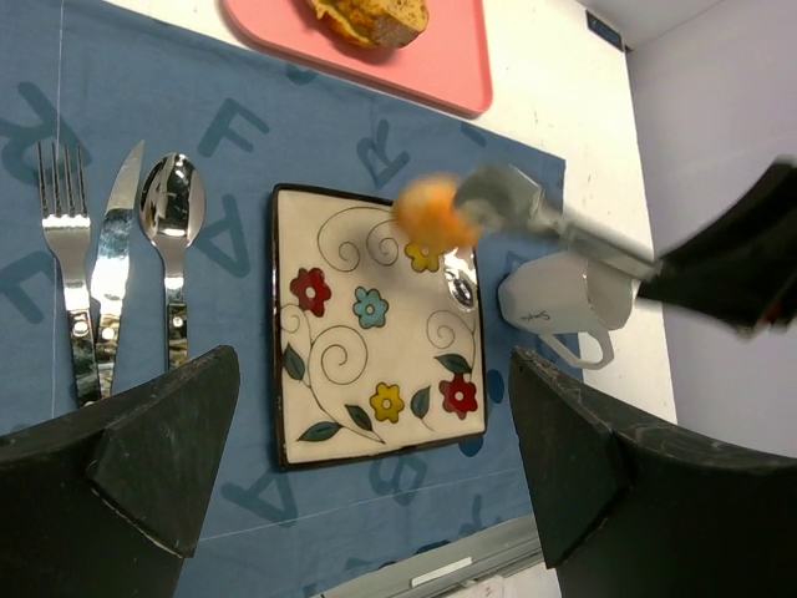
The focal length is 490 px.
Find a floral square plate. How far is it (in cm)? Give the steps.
Location: (380, 355)
Opposite edges: (372, 198), (382, 453)
Size in pixels = sqrt((382 - 372)^2 + (453 - 198)^2) = 255 px
Actual size: about 21.2 cm
Distance from the camera = focal length * actual size / size in pixels = 490 * 21.2 / 255 = 40.7 cm
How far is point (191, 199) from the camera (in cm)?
32.9
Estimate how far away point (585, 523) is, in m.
0.094
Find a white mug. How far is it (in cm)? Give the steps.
Location: (561, 293)
Opposite edges: (510, 276), (616, 329)
Size in pixels = sqrt((616 - 510)^2 + (329 - 276)^2) = 119 px
Actual size: about 11.5 cm
Distance from the camera = focal length * actual size / size in pixels = 490 * 11.5 / 119 = 47.4 cm
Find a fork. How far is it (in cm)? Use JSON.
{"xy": [65, 223], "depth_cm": 29.5}
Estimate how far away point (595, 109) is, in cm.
72.5
